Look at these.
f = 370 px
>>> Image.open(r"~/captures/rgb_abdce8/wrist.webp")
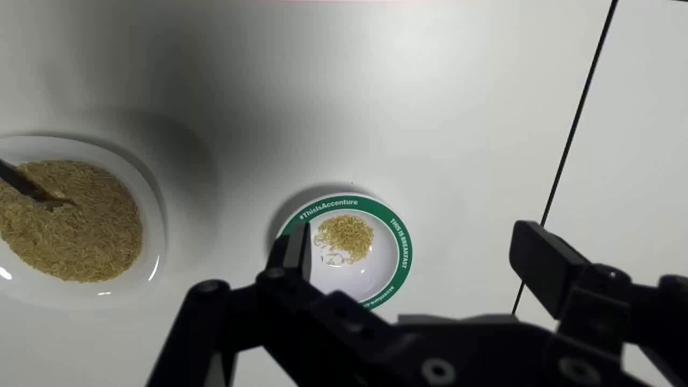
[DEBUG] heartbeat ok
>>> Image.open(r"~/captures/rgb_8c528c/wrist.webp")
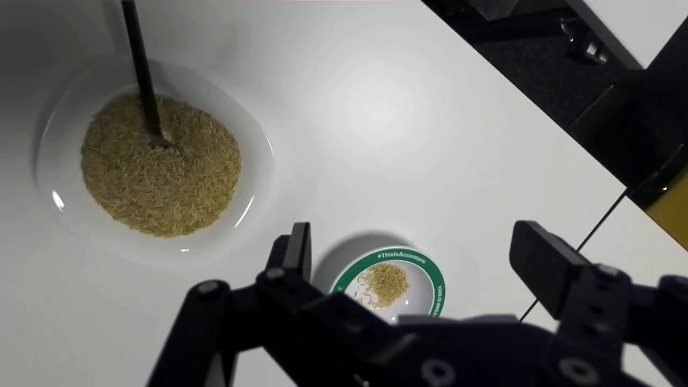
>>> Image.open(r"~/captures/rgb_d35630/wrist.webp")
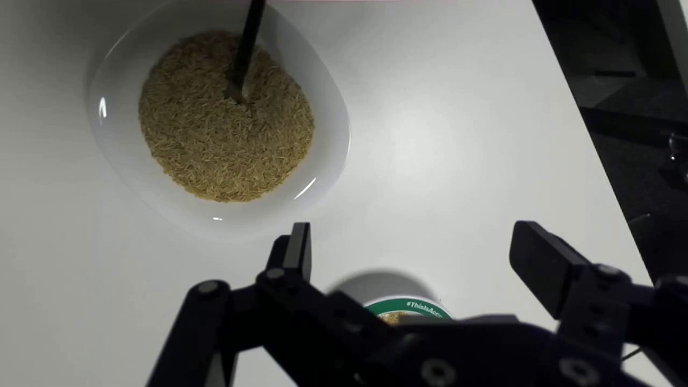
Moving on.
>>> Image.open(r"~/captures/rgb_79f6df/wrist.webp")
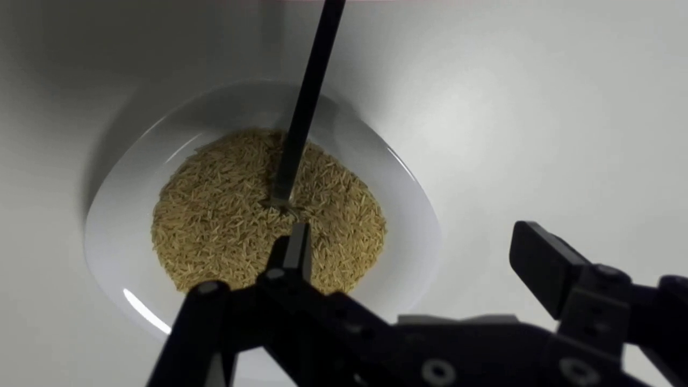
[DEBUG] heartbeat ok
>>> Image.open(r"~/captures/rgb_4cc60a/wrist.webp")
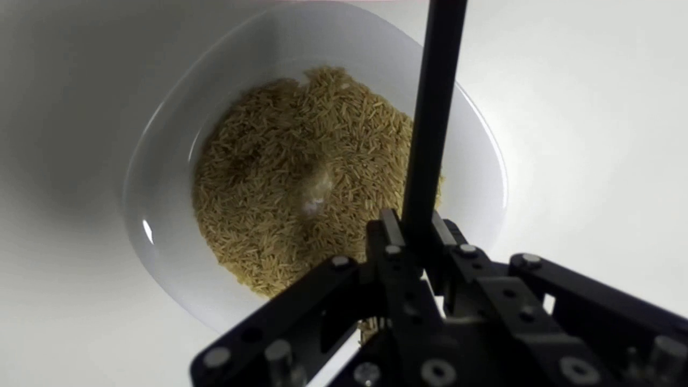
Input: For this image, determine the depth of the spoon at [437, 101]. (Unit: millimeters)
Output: 130 millimeters
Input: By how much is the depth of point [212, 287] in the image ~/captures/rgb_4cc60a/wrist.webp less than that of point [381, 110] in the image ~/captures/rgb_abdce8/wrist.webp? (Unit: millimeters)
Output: 177 millimeters
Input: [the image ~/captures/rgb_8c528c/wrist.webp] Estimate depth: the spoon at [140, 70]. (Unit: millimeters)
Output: 338 millimeters
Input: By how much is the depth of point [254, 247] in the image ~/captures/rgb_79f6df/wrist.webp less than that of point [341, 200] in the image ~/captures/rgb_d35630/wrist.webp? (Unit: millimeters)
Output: 152 millimeters
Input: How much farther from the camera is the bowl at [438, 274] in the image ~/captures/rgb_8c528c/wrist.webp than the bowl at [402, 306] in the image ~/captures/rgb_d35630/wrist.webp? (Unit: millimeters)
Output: 81 millimeters
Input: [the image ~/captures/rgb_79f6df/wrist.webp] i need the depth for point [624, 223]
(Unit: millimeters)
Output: 308 millimeters
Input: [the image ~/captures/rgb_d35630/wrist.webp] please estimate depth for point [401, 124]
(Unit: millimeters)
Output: 386 millimeters
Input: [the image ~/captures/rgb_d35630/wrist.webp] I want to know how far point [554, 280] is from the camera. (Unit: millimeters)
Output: 130 millimeters
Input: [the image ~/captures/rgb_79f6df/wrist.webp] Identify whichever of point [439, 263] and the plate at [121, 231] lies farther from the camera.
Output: Point [439, 263]
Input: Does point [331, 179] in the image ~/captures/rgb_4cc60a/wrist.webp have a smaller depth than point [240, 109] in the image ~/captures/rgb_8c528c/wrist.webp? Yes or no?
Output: Yes
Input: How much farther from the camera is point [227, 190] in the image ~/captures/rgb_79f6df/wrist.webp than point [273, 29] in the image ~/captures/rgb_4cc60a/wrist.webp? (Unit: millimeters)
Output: 41 millimeters
